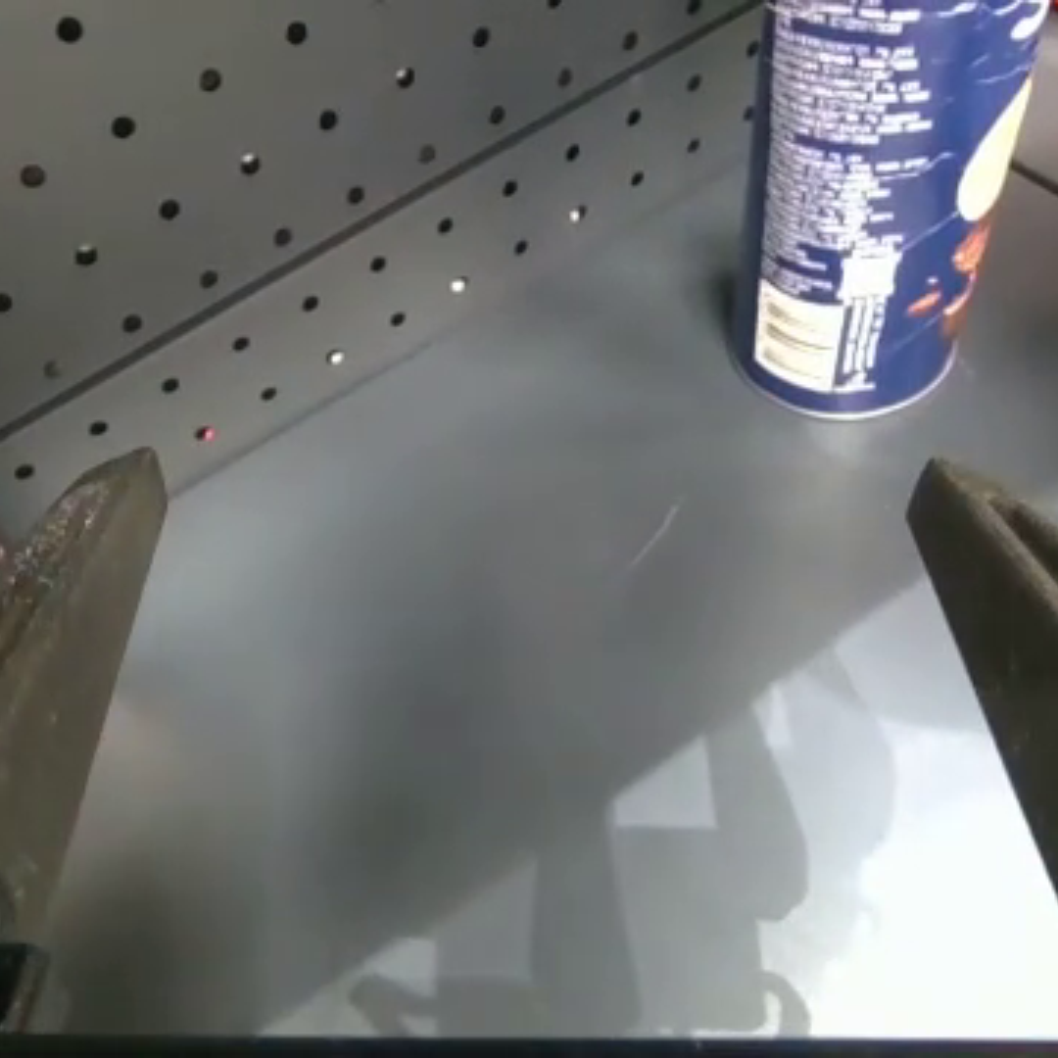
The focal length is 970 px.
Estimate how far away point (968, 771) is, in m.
0.23
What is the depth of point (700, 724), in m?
0.25
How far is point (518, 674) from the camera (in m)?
0.26
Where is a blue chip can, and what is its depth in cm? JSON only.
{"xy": [894, 74], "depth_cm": 19.4}
